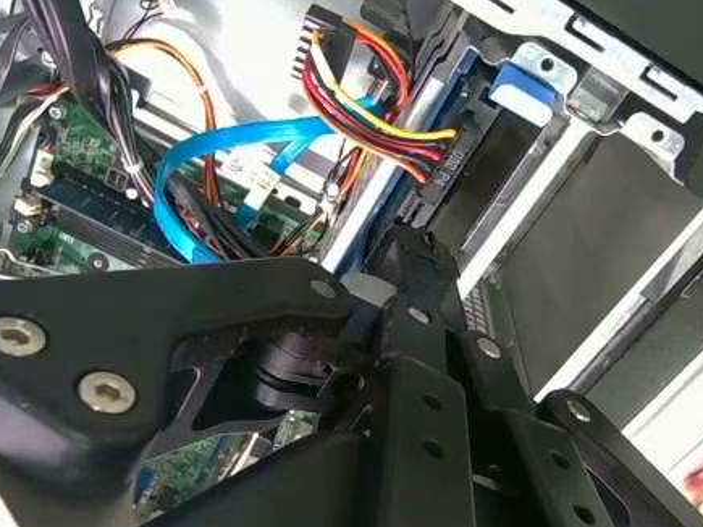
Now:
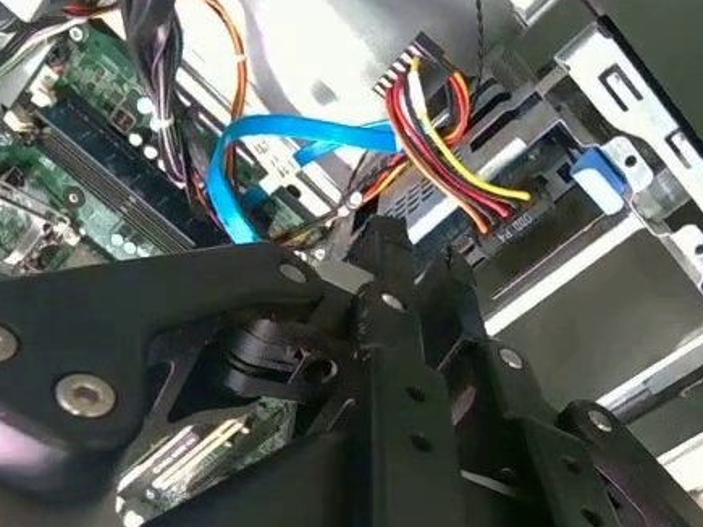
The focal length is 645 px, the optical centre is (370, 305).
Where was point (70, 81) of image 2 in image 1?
[63, 157]
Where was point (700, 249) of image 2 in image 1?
[658, 136]
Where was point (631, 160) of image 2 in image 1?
[546, 64]
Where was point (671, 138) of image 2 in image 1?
[572, 25]
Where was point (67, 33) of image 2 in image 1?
[46, 114]
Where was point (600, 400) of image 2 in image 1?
[601, 324]
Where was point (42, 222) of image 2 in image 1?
hidden
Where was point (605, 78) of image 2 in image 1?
out of view
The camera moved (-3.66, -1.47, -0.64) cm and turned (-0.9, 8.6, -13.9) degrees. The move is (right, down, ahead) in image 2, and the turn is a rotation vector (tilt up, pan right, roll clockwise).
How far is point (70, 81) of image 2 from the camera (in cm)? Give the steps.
Same point in image 1: (63, 157)
Lens distortion: small
Corrected for the turn = (63, 157) rotated by (0.9, -8.6, 13.9) degrees = (-15, 45)
Disparity in x = -15 − 70 = -85 px
Pixels from centre = -15 − 370 = -385 px
Depth = (focal length × move right − pixels from centre × move ahead) ÷ disparity = (645 × (-3.66) − (-385) × (-0.64)) ÷ (-85) = (-2360.7 − 246.4) ÷ (-85) = -2607.1 ÷ (-85) = 30.7 cm
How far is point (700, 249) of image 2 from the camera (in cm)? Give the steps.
Same point in image 1: (658, 136)
Lens distortion: small
Corrected for the turn = (658, 136) rotated by (0.9, -8.6, 13.9) degrees = (581, 194)
Disparity in x = 581 − 700 = -119 px
Pixels from centre = 581 − 370 = 211 px
Depth = (focal length × move right − pixels from centre × move ahead) ÷ disparity = (645 × (-3.66) − 211 × (-0.64)) ÷ (-119) = (-2360.7 − (-135.04)) ÷ (-119) = -2225.66 ÷ (-119) = 18.7 cm
